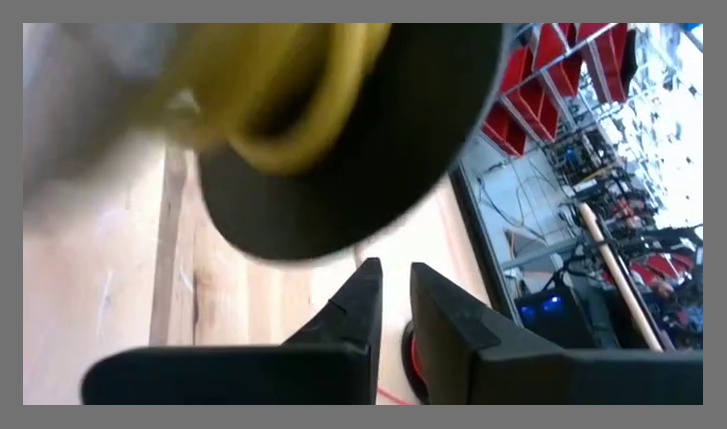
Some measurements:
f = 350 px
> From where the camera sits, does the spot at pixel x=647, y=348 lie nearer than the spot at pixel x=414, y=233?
No.
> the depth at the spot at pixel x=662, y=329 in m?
2.30
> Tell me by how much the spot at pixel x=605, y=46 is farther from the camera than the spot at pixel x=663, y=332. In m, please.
0.36
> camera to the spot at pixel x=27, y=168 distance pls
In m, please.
0.13
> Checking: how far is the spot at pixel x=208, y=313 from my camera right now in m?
0.16
